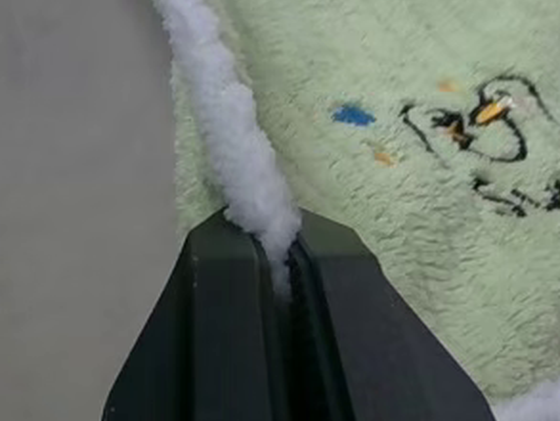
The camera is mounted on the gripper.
Comparing how far the spot at pixel (10, 27) and the spot at pixel (503, 353) are from the camera, the nearer is the spot at pixel (503, 353).
Judging by eye, the spot at pixel (557, 171) is 14.4 cm from the camera.
The depth of the spot at pixel (352, 393) is 6.7 cm.
In the comparison between the spot at pixel (440, 219) and the spot at pixel (488, 416), the closer to the camera is the spot at pixel (488, 416).
